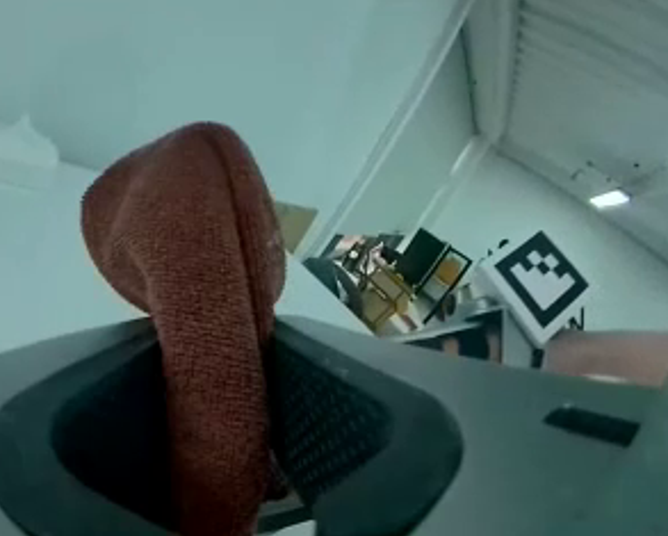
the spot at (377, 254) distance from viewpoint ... 3498 millimeters
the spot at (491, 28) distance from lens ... 2036 millimeters
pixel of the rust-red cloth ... (192, 283)
